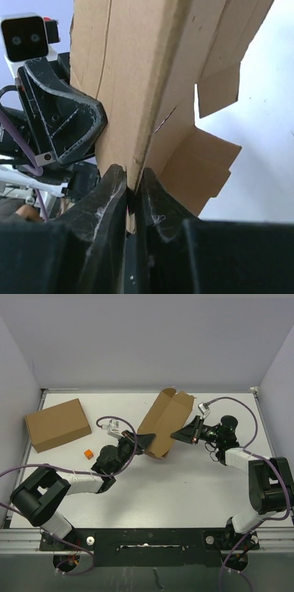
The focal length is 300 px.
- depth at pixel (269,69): 36.8cm.
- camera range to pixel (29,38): 27.8cm.
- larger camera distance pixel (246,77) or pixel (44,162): Pixel (246,77).
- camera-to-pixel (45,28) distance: 28.2cm.
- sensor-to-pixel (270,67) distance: 36.9cm.
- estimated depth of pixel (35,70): 25.0cm.
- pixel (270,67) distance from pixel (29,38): 28.4cm.
